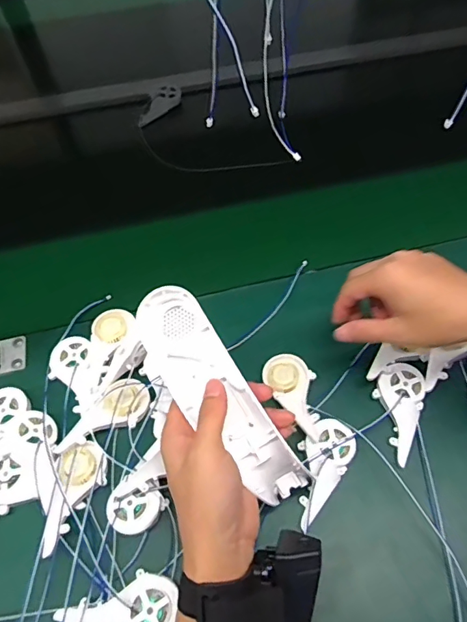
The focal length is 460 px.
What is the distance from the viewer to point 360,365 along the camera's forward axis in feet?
1.529

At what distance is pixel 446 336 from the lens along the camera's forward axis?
358 millimetres

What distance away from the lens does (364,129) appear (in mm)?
791

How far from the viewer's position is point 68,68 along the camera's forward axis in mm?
1169

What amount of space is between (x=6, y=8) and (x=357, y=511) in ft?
3.977

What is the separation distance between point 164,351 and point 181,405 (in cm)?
4.3

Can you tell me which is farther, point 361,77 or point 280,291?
point 361,77

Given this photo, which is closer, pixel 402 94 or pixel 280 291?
pixel 280 291

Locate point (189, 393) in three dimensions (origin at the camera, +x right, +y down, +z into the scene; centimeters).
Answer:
(-3.4, 6.4, 35.7)

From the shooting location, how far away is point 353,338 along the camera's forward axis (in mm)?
403

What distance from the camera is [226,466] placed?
309mm

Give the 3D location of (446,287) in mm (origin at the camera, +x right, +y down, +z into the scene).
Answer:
(167, -18, 358)

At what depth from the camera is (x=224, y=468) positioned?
30.6 cm

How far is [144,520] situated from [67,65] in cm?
115.4

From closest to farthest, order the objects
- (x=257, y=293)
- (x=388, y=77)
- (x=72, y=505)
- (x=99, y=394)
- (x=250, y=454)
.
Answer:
(x=250, y=454) → (x=72, y=505) → (x=99, y=394) → (x=257, y=293) → (x=388, y=77)

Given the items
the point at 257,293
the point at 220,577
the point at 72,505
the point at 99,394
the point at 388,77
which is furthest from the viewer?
the point at 388,77

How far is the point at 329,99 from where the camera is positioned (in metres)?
0.780

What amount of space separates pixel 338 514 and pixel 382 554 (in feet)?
0.147

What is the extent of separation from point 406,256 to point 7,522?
1.349ft

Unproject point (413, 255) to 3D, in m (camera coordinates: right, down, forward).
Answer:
(0.148, -0.046, 0.377)

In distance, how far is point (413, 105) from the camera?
742 millimetres

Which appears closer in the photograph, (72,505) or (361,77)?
(72,505)

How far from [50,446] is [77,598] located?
0.126 meters
